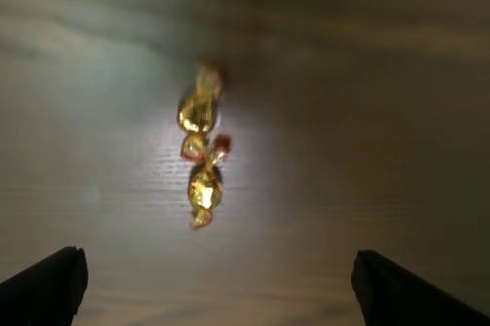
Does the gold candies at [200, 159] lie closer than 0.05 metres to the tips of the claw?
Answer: no
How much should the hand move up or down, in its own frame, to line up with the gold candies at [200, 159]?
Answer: down 0.022 metres
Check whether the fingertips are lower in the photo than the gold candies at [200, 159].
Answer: yes
